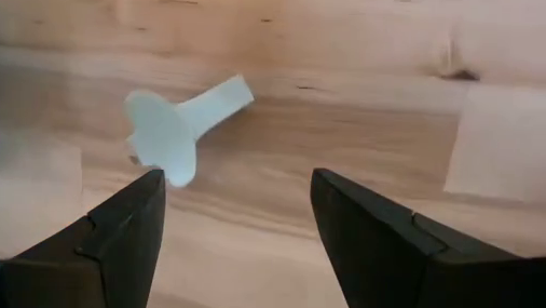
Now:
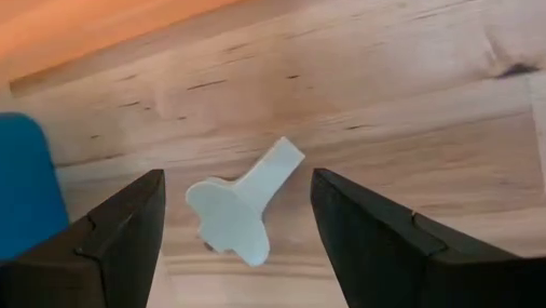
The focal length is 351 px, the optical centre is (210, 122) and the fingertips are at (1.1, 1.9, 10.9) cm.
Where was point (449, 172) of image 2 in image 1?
[376, 152]
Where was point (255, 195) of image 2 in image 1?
[196, 118]
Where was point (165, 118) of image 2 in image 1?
[123, 24]
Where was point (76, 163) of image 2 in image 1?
[9, 45]
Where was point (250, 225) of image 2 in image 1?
[184, 146]
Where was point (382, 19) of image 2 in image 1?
out of view
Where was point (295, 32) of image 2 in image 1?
out of view
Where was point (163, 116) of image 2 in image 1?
[121, 21]
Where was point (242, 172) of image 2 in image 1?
[188, 97]
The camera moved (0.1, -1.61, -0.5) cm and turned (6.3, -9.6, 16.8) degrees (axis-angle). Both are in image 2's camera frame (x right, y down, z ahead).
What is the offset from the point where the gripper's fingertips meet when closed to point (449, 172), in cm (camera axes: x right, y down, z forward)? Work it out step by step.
Match in image 1: (376, 152)
Lens distortion: small
Without the rotation = (376, 152) rotated by (-6.3, 9.6, -16.8) degrees = (464, 132)
Shift in y = 132 − 172 = -40 px
Pixels from centre = 132 − 122 = 10 px
Depth = (focal length × move down − pixels from centre × move ahead) ÷ shift = (351 × (-1.61) − 10 × (-0.5)) ÷ (-40) = (-565.11 − (-5)) ÷ (-40) = -560.11 ÷ (-40) = 14.0 cm
Right of the camera ≈ 9.7 cm
Down from the camera ≈ 2.0 cm
Offset = (right, down, depth) − fingertips = (9.7, 2.0, 14.0) − (1.1, 1.9, 10.9) = (8.6, 0.1, 3.1) cm
If I closed now, would that point be between the fingertips? no
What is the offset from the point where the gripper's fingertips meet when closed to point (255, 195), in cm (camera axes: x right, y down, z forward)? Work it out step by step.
Match in image 1: (196, 118)
Lens distortion: small
Without the rotation = (196, 118) rotated by (-6.3, 9.6, -16.8) degrees = (259, 152)
Shift in y = 152 − 195 = -43 px
Pixels from centre = 152 − 122 = 30 px
Depth = (focal length × move down − pixels from centre × move ahead) ÷ shift = (351 × (-1.61) − 30 × (-0.5)) ÷ (-43) = (-565.11 − (-15)) ÷ (-43) = -550.11 ÷ (-43) = 12.8 cm
Right of the camera = (x − centre x) × depth ÷ focal length = (255 − 210) × 12.8 ÷ 351 = 1.6 cm
Down from the camera = (y − centre y) × depth ÷ focal length = (195 − 122) × 12.8 ÷ 351 = 2.7 cm
Offset = (right, down, depth) − fingertips = (1.6, 2.7, 12.8) − (1.1, 1.9, 10.9) = (0.5, 0.8, 1.9) cm
If I closed now, would that point be between the fingertips? maybe
